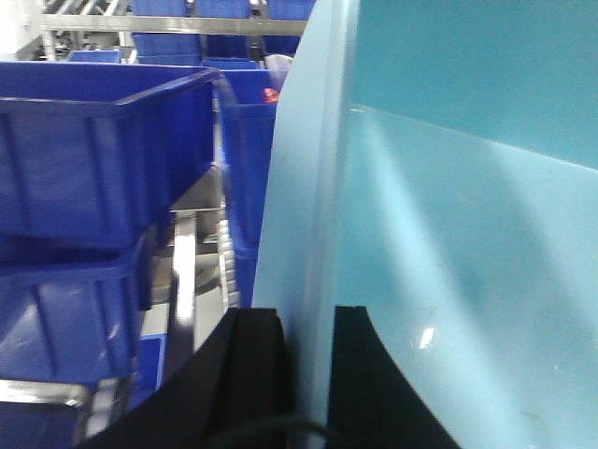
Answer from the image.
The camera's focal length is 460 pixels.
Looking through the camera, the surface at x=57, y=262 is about 54.7 centimeters away.
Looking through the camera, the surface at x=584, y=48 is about 22.2 centimeters away.
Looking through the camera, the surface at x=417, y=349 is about 21.7 centimeters away.
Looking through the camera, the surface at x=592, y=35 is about 21.9 centimeters away.
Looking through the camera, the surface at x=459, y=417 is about 20.9 centimeters away.
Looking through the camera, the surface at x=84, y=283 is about 53.8 centimeters away.
